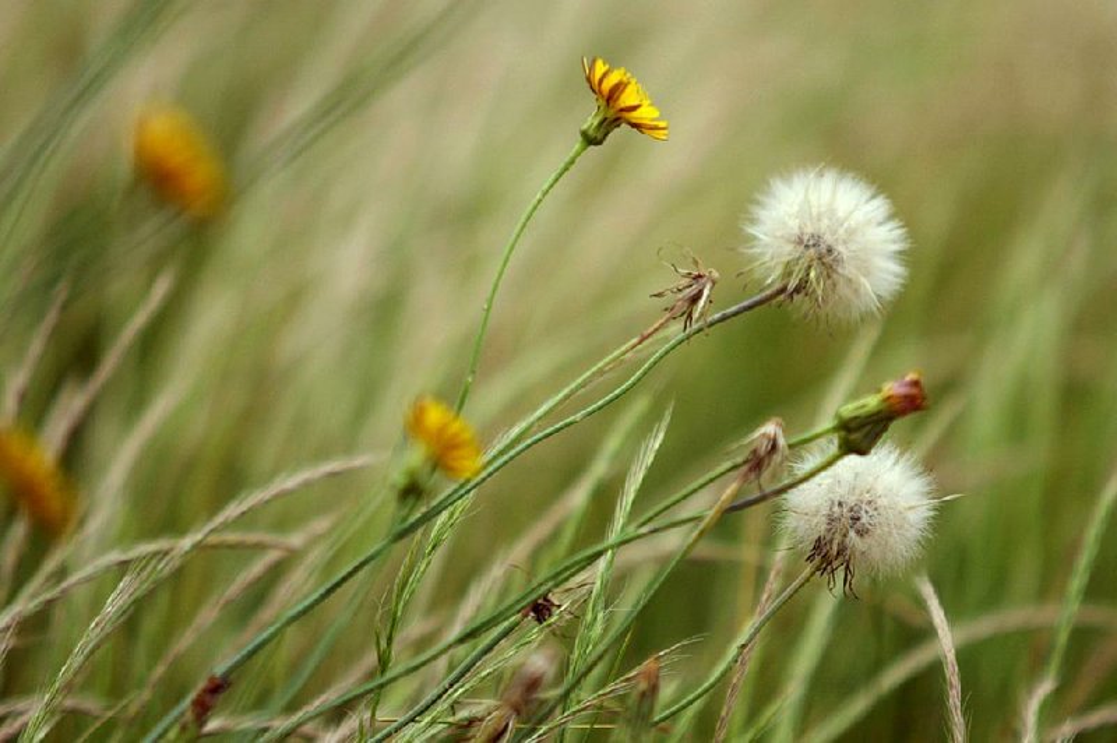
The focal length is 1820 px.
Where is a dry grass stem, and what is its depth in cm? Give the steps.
Location: (105, 368)
Opposite edges: (48, 450), (173, 271)
Size in the image = √((173 - 48)² + (450 - 271)²) = 218 px
Real size ≈ 6.2 cm
Distance from the camera = focal length × real size / size in the image = 1820 × 6.2 / 218 = 51.8 cm
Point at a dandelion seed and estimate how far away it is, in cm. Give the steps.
Location: (828, 243)
Opposite edges: (761, 196), (897, 292)
Size in the image = √((897 - 761)² + (292 - 196)²) = 166 px
Real size ≈ 3.6 cm
Distance from the camera = focal length × real size / size in the image = 1820 × 3.6 / 166 = 39.5 cm
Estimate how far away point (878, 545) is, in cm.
38.3
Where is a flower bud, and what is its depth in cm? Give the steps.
Location: (877, 414)
Opposite edges: (838, 442), (922, 381)
Size in the image = √((922 - 838)² + (442 - 381)²) = 104 px
Real size ≈ 2.0 cm
Distance from the camera = focal length × real size / size in the image = 1820 × 2.0 / 104 = 35.0 cm
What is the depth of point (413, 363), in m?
0.703
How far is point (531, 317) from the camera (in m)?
0.761
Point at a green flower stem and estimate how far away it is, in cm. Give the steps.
Location: (622, 355)
Opposite edges: (493, 450), (781, 285)
Size in the image = √((781 - 493)² + (450 - 285)²) = 332 px
Real size ≈ 6.8 cm
Distance from the camera = focal length × real size / size in the image = 1820 × 6.8 / 332 = 37.3 cm
